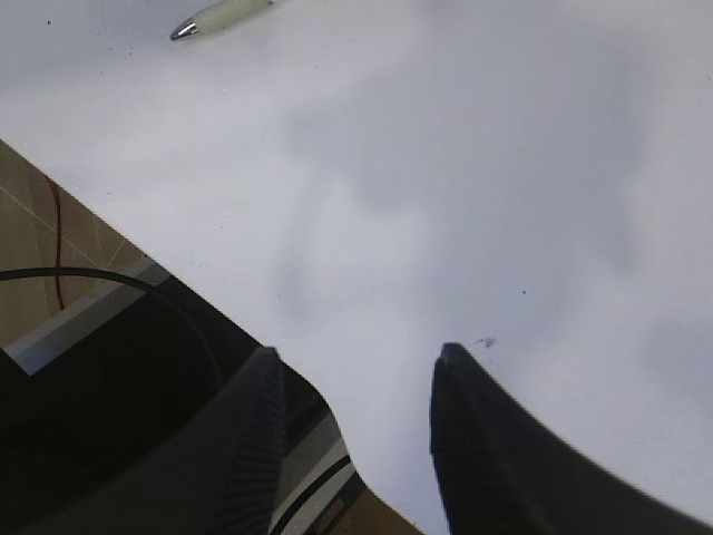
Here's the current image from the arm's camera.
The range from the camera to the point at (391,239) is 27.1 centimetres.
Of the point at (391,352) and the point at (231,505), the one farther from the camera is the point at (391,352).
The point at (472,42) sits 25.9 centimetres from the camera.
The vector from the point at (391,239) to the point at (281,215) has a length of 5.8 centimetres.
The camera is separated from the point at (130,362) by 53.8 centimetres.
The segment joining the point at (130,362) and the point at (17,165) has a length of 96.7 centimetres.
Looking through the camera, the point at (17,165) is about 126.6 centimetres away.
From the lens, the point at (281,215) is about 28.1 centimetres away.
